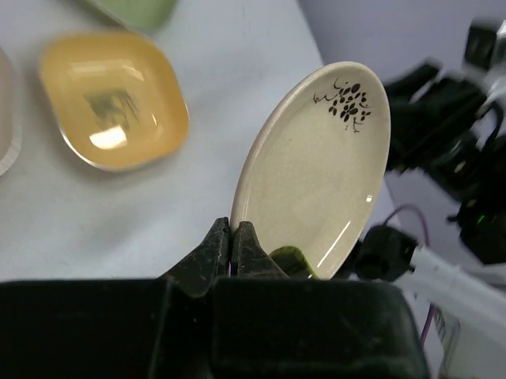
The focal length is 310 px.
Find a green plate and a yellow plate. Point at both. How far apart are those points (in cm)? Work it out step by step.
Green plate: pixel (146, 16), depth ≈ 39.0 cm
Yellow plate: pixel (111, 86), depth ≈ 35.6 cm
Offset in the image plane ≈ 10.5 cm
Depth offset = 39.0 - 35.6 = 3.4 cm
Distance = √(offset in the image plane² + depth offset²) = √(10.5² + 3.4²) = 11.0 cm
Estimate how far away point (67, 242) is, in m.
0.312
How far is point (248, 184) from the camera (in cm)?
13.7
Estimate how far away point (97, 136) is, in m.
0.339
